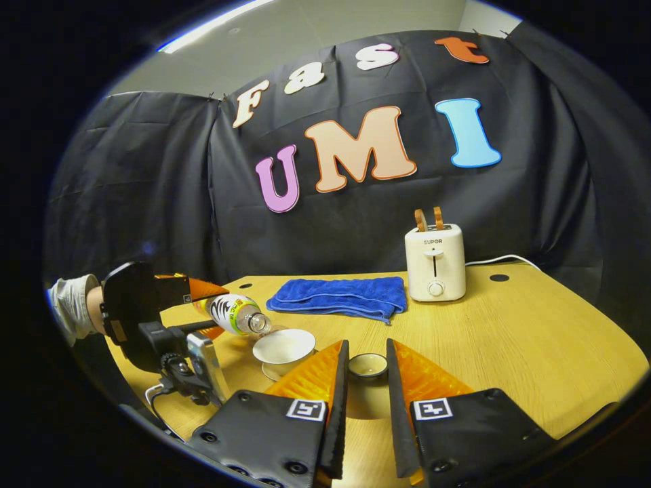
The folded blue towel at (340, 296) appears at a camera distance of 49.4 centimetres.
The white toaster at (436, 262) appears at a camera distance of 39.1 centimetres.
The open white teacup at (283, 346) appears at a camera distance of 27.7 centimetres.
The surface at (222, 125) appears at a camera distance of 119.0 centimetres.
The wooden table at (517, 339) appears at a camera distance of 19.3 centimetres.
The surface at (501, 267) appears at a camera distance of 49.0 centimetres.
